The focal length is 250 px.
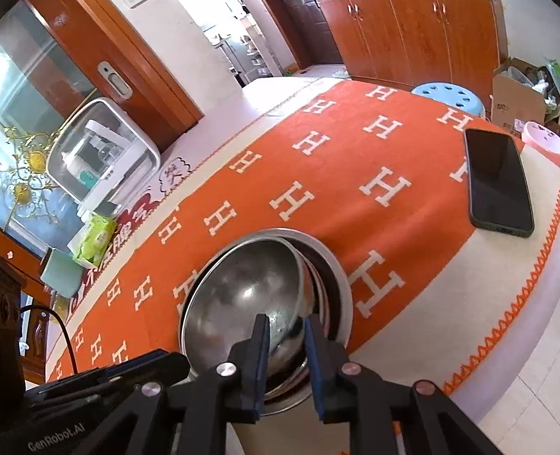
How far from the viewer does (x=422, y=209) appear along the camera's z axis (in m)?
0.215

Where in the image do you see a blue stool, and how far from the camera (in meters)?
(448, 96), 0.716 meters

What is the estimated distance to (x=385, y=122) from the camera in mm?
314

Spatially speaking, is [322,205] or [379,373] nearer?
[379,373]

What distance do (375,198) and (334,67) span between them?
9.756ft

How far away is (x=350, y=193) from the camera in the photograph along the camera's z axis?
26.6 cm

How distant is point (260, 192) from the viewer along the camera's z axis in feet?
1.106

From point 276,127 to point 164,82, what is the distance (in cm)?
45.8

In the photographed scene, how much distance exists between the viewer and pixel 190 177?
1.551ft

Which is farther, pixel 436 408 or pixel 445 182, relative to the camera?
pixel 445 182

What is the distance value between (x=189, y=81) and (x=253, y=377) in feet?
2.650

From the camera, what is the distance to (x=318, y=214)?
27.0cm

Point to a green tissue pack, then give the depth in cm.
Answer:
[96, 235], 49.2 cm

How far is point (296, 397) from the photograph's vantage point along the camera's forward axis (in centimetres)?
12.7

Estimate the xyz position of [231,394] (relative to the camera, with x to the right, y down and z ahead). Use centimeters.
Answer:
(-1.6, 5.2, 6.4)

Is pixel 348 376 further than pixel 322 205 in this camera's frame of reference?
No

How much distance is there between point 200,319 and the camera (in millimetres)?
178

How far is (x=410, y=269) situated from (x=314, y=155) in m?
0.207

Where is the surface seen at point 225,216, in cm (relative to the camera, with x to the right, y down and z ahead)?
(-7.7, -1.7, 34.2)

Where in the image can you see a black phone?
(499, 181)

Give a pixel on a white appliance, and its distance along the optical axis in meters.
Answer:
[102, 153], 0.515 meters
